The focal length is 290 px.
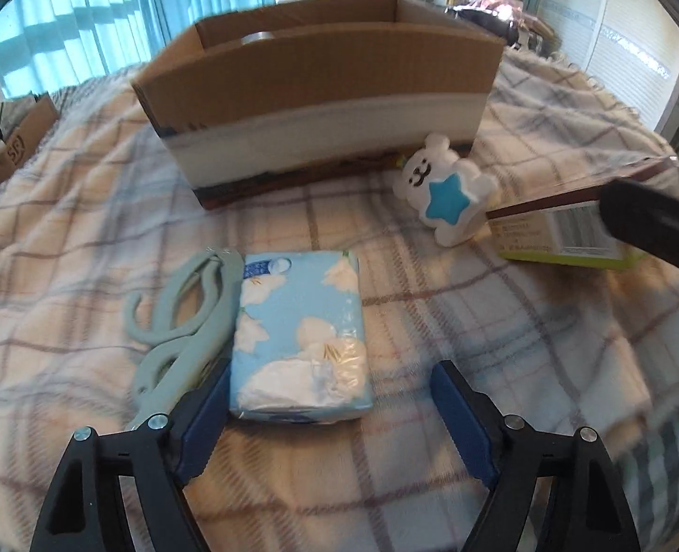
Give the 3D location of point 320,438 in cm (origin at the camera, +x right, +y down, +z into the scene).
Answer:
(-0.8, 6.5, 10.3)

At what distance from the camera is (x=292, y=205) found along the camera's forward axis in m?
0.19

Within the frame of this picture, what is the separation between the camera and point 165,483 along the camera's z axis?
0.144 feet

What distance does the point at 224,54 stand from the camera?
10.1 cm

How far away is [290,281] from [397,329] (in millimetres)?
55

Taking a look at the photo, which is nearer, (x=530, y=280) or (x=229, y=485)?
(x=229, y=485)

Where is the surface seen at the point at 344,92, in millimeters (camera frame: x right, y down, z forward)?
(3, -100, 136)

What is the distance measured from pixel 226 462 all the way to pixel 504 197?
0.23 metres

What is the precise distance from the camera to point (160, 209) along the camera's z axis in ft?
0.61

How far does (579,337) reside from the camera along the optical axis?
104 mm

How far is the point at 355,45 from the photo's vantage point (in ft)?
0.37

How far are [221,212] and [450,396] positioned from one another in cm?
17.5

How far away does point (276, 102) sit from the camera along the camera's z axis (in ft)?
0.43

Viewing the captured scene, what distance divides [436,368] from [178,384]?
0.10 metres

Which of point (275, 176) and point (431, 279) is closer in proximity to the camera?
point (431, 279)

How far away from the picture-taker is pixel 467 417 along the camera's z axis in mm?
70

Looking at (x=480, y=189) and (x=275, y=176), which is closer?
(x=480, y=189)

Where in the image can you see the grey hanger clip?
[181,313]

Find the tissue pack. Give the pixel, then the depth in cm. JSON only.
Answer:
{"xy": [299, 332], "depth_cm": 10.0}
